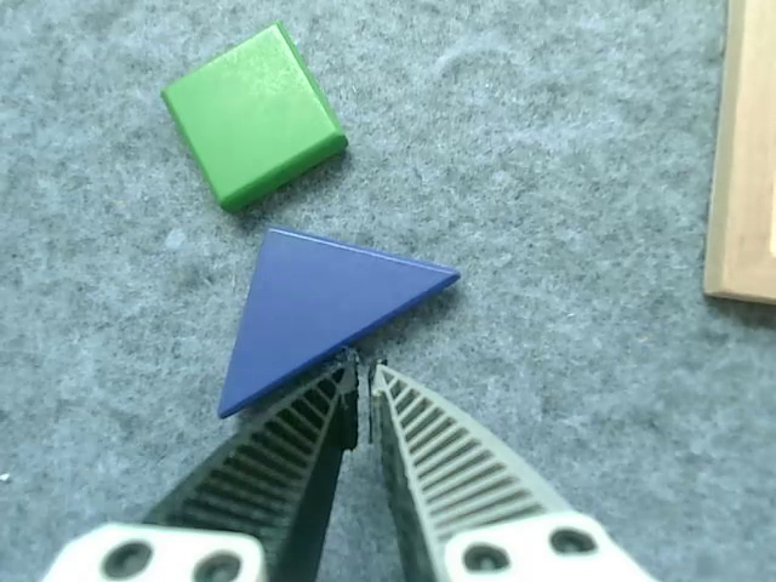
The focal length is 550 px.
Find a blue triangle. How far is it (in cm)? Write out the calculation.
Pixel: (318, 311)
Opposite edges: (267, 230), (341, 348)
Apparent span = sqrt((341 - 267)^2 + (348 - 230)^2) = 139 px
Physical span ≈ 3.3 cm
Distance = focal length * physical span / apparent span = 550 * 3.3 / 139 = 13.1 cm
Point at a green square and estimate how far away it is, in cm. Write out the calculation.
Pixel: (252, 112)
Opposite edges: (191, 154), (317, 83)
Apparent span = sqrt((317 - 191)^2 + (154 - 83)^2) = 145 px
Physical span ≈ 3.5 cm
Distance = focal length * physical span / apparent span = 550 * 3.5 / 145 = 13.3 cm
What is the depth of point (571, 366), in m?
0.130
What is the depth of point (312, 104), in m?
0.133
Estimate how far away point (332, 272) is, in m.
0.128
